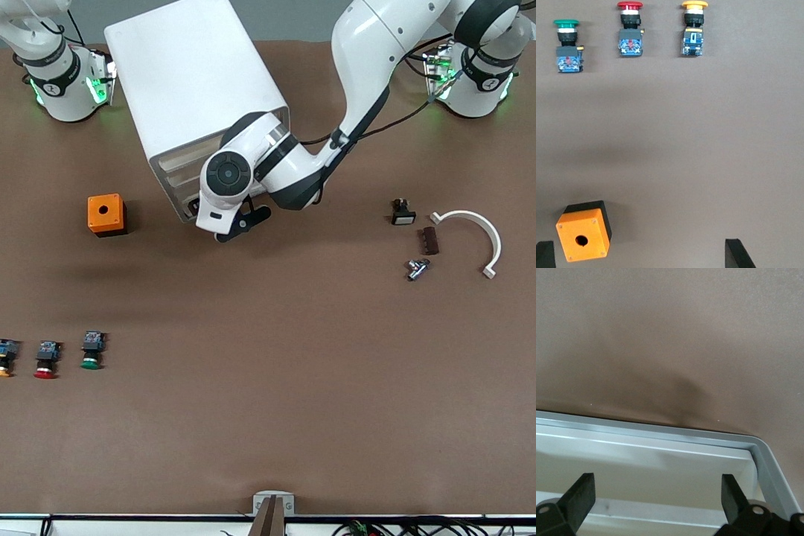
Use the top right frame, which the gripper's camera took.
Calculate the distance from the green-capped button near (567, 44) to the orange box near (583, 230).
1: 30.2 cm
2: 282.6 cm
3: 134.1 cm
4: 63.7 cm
1

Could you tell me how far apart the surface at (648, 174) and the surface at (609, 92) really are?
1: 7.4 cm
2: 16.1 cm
2

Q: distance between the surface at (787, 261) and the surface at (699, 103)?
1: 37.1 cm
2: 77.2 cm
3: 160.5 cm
1

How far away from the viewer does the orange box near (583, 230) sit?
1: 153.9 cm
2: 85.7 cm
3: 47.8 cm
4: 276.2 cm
3

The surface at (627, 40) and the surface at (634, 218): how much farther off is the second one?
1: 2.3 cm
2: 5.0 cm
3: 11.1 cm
3

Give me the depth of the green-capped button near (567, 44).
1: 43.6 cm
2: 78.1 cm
1

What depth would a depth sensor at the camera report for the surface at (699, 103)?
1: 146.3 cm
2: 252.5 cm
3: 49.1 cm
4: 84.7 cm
3

